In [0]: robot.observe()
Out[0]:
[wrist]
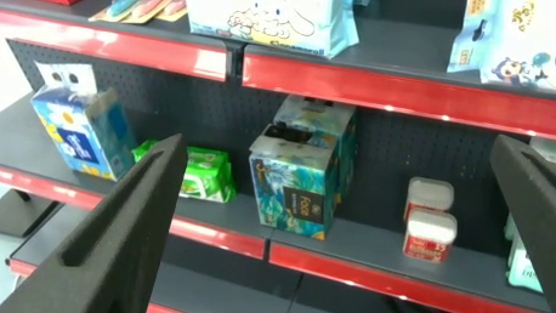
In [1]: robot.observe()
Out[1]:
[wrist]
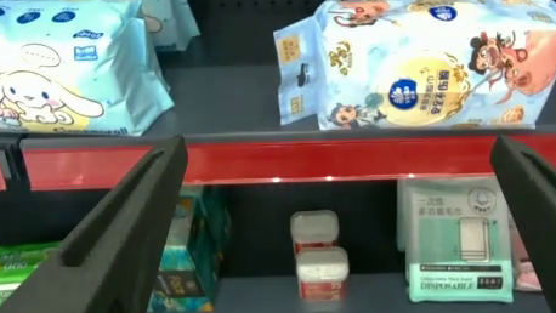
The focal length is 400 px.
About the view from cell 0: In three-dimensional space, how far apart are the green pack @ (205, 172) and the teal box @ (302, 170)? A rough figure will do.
22 cm
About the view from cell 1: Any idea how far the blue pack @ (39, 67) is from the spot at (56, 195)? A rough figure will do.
56 cm
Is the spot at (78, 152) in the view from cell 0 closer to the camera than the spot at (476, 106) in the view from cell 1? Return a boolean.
False
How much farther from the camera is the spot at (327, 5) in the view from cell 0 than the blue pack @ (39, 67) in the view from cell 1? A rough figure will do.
9 cm
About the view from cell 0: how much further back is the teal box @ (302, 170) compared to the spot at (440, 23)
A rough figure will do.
10 cm
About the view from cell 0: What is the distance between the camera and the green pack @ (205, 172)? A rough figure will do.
77 cm
